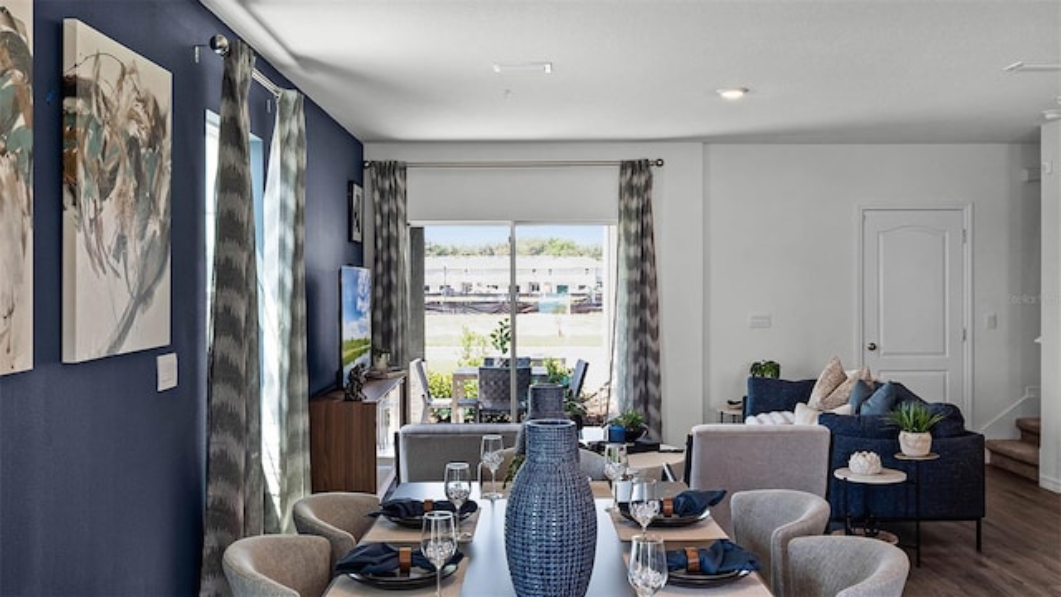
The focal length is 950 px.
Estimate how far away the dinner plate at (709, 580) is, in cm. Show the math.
Edge pixels: (667, 577), (749, 575)
Physical size ≈ 19.2 cm
Apparent size = √((749 - 667)² + (577 - 575)²) = 82 px
Depth = focal length · physical size / apparent size = 950 · 19.2 / 82 = 222.4 cm
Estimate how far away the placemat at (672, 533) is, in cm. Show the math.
Edge pixels: (613, 526), (723, 529)
Physical size ≈ 31.4 cm
Apparent size = √((723 - 613)² + (529 - 526)²) = 110 px
Depth = focal length · physical size / apparent size = 950 · 31.4 / 110 = 271.2 cm
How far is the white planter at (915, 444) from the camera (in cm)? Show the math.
Edge pixels: (899, 444), (932, 444)
Physical size ≈ 17.4 cm
Apparent size = 932 - 899 = 33 px
Depth = focal length · physical size / apparent size = 950 · 17.4 / 33 = 500.9 cm
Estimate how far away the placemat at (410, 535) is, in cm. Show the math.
Edge pixels: (368, 528), (476, 527)
Physical size ≈ 31.0 cm
Apparent size = √((476 - 368)² + (528 - 527)²) = 108 px
Depth = focal length · physical size / apparent size = 950 · 31.0 / 108 = 272.7 cm
